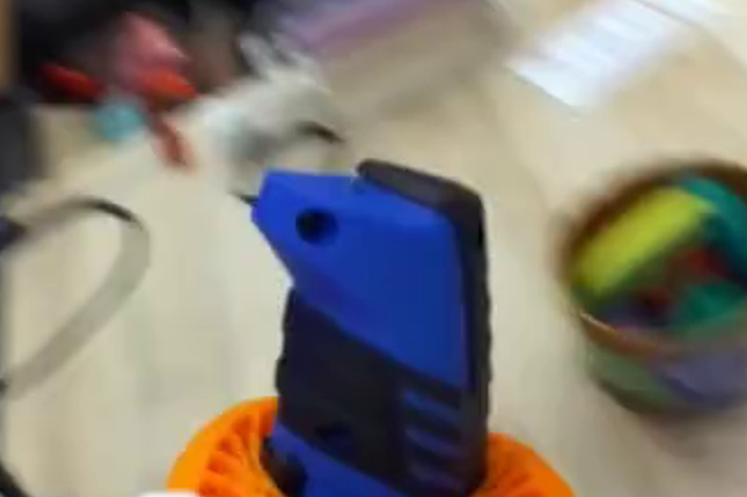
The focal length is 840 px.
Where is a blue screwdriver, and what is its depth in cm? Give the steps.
Pixel: (374, 367)
Edges: (278, 408), (486, 398)
Span in the image = sqrt((486 - 278)**2 + (408 - 398)**2) = 208 px
Actual span ~ 4.2 cm
Distance from the camera = focal length * actual span / span in the image = 840 * 4.2 / 208 = 17.0 cm
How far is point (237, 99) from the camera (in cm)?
83.4
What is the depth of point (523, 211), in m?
0.662
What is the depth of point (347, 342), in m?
0.165
